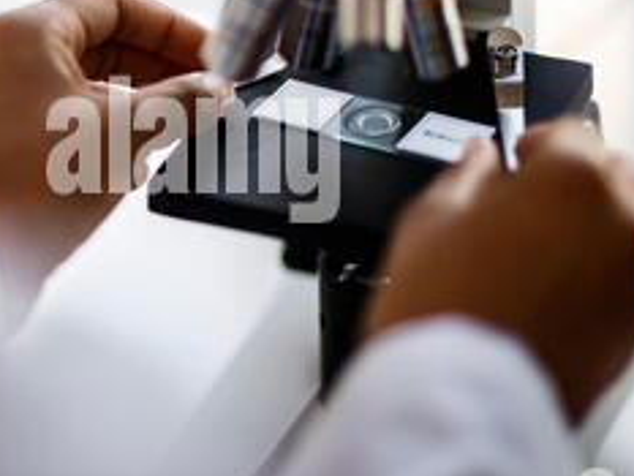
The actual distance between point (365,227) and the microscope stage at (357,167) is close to 32mm.
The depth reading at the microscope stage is 639mm.
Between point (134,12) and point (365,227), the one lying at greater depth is point (134,12).
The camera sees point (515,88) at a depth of 656mm.
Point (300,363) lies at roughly 693mm from the camera.
